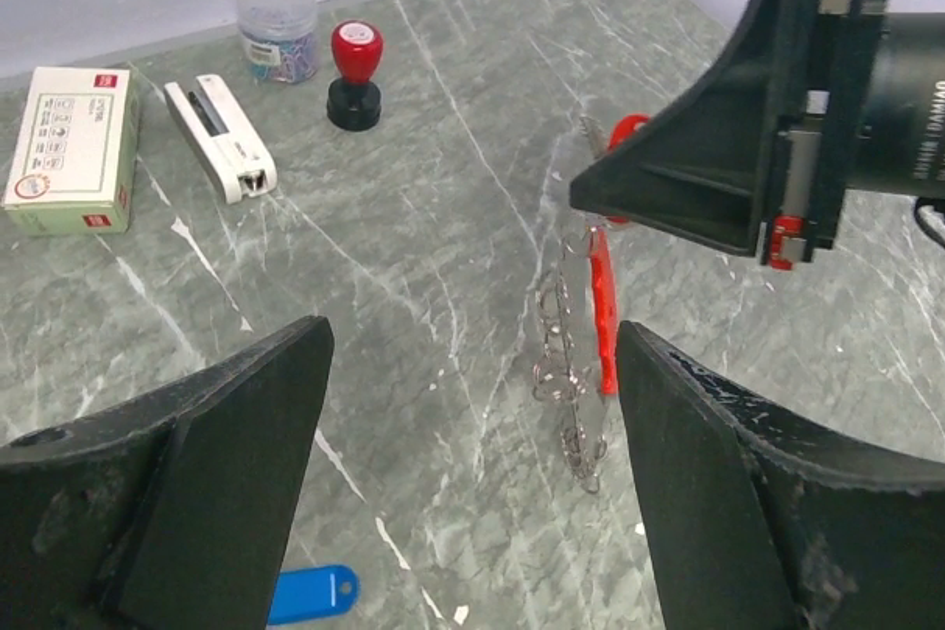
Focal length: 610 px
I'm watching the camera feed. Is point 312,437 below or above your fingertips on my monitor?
below
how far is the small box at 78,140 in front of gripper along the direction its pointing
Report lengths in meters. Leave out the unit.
0.206
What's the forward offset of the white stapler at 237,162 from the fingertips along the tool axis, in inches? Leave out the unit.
8.7
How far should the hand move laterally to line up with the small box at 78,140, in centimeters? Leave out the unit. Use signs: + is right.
-25.7
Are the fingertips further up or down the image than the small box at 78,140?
down
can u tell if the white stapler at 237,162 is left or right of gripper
left
